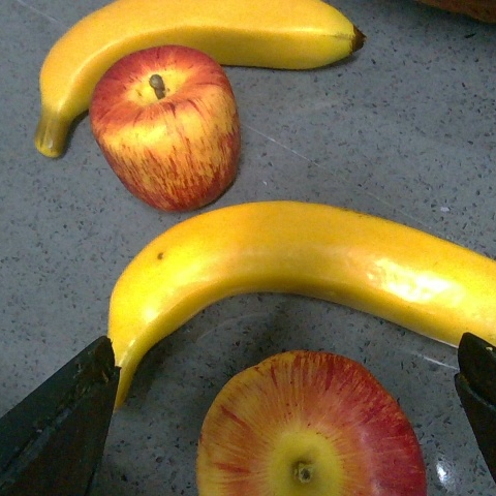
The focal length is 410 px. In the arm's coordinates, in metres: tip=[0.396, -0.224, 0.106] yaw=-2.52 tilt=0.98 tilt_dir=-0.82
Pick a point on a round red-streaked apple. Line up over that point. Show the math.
Round red-streaked apple: pixel (311, 434)
Going straight down, the gripper lands at: (283, 360)
Gap right in the image: about 0.007 m
Gap up in the image: about -0.021 m
Image right, in the arm's axes = (cos(yaw), sin(yaw)) = (cos(-2.52), sin(-2.52)) = (-0.813, -0.582)
Image up, in the arm's axes = (-sin(yaw), cos(yaw)) = (0.582, -0.813)
Move = gap right * image right + gap up * image up = 0.007 * (-0.813, -0.582) + (-0.021) * (0.582, -0.813) = (-0.018, 0.013) m
New position = tip + move = (0.396, -0.224) + (-0.018, 0.013) = (0.378, -0.211) m
Distance to move = sqrt((-0.018)^2 + 0.013^2) = 0.022 m
Lined up to begin with (within 0.02 m)? 0.022 >= 0.02, so no
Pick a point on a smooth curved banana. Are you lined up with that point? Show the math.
Smooth curved banana: pixel (323, 264)
Going straight down, the gripper lands at: (283, 360)
Gap right in the image: about 0.015 m
Gap up in the image: about 0.042 m
Image right, in the arm's axes = (cos(yaw), sin(yaw)) = (cos(-2.52), sin(-2.52)) = (-0.813, -0.582)
Image up, in the arm's axes = (-sin(yaw), cos(yaw)) = (0.582, -0.813)
Move = gap right * image right + gap up * image up = 0.015 * (-0.813, -0.582) + 0.042 * (0.582, -0.813) = (0.012, -0.043) m
New position = tip + move = (0.396, -0.224) + (0.012, -0.043) = (0.408, -0.267) m
Distance to move = sqrt(0.012^2 + (-0.043)^2) = 0.045 m
Lined up (within 0.02 m)? 0.045 >= 0.02, so no
